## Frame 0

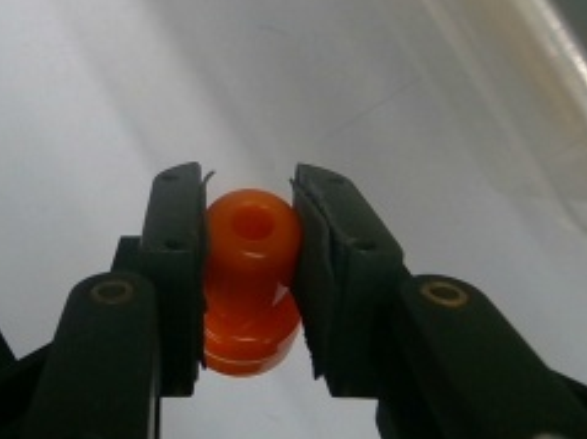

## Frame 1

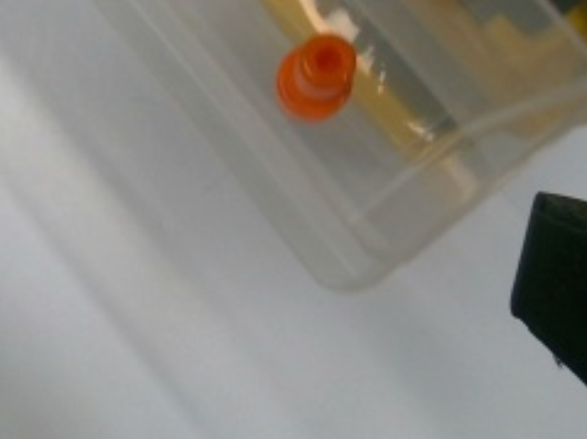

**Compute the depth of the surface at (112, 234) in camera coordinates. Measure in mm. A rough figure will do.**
302mm

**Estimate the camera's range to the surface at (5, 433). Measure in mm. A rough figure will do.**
290mm

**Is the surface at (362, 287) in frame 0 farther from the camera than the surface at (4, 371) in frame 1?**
Nope

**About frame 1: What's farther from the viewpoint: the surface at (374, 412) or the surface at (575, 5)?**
The surface at (374, 412)

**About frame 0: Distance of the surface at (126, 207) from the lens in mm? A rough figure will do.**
288mm

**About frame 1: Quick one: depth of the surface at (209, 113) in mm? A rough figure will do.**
312mm

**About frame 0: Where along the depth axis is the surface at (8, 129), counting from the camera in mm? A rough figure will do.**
281mm

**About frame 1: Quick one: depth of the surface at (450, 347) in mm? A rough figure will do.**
331mm

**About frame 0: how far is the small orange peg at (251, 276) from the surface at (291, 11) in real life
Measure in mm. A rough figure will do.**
233mm

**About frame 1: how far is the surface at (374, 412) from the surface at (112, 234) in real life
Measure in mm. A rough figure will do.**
184mm

